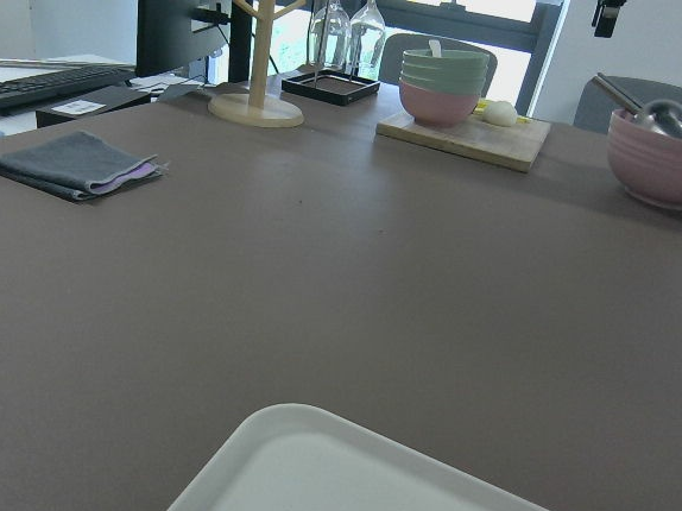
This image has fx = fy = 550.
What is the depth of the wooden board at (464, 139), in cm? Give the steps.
Real size ≈ 26.4 cm
Edge pixels: (376, 131), (541, 147)
Apparent size = sqrt((541 - 376)^2 + (147 - 131)^2) = 166 px
Depth = focal length * real size / apparent size = 550 * 26.4 / 166 = 87.5 cm
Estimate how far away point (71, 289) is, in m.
0.39
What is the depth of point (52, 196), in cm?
51.6
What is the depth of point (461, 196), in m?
0.67
